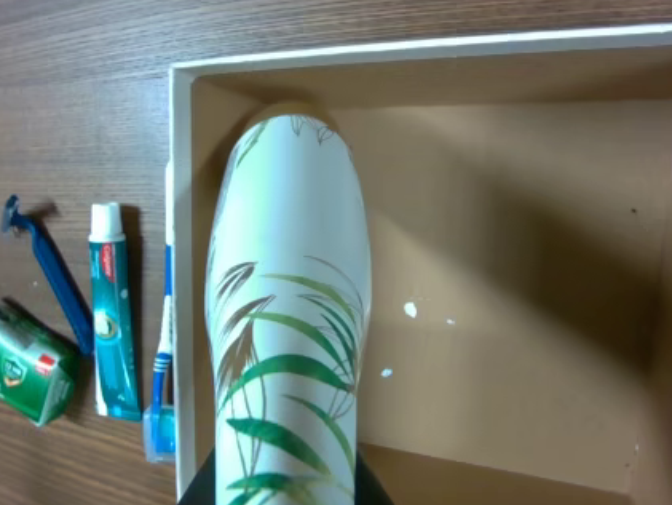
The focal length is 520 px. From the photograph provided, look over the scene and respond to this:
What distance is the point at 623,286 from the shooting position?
0.790 feet

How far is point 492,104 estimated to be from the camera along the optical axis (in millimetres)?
249

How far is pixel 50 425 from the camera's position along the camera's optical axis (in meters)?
0.365

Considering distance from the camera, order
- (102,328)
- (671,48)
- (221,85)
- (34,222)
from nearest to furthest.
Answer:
(671,48), (221,85), (102,328), (34,222)

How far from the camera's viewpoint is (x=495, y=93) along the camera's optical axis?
0.225 metres

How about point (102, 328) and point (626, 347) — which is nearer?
point (626, 347)

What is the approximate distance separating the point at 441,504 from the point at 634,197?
0.163 m

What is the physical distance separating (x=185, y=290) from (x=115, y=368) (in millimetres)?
161

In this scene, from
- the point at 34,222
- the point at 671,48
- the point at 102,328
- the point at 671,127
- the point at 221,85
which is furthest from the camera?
the point at 34,222

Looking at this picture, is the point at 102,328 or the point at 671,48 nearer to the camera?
the point at 671,48

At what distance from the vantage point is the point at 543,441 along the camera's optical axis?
10.15 inches

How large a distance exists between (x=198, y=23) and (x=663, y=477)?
31.5cm

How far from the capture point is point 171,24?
0.299m

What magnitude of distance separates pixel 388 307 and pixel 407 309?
0.010 m

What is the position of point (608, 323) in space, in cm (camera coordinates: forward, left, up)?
(24.4, -12.4, -3.3)

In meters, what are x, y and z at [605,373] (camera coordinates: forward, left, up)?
(0.247, -0.124, -0.056)

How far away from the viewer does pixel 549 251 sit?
0.249 metres

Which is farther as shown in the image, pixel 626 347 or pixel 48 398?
pixel 48 398

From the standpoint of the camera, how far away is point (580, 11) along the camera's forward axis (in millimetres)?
236

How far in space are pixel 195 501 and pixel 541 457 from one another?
239 millimetres

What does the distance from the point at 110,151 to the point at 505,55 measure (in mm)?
253

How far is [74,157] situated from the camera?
33.1 centimetres

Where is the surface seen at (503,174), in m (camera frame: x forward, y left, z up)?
(0.251, -0.078, 0.036)
